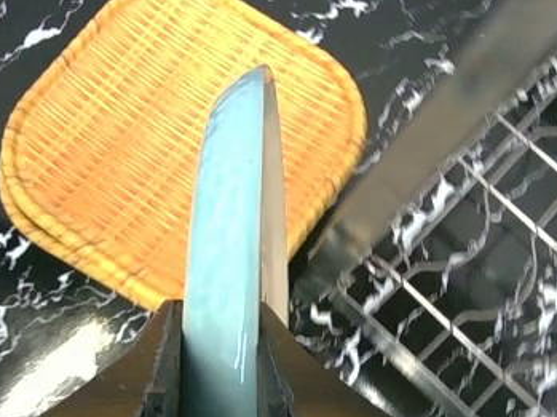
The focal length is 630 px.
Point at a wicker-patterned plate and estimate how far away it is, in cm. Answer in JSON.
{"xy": [106, 133], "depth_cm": 40.9}
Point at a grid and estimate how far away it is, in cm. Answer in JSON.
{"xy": [548, 291], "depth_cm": 40.6}
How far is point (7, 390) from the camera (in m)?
0.39
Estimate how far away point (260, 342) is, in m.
0.12
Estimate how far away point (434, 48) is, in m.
0.46
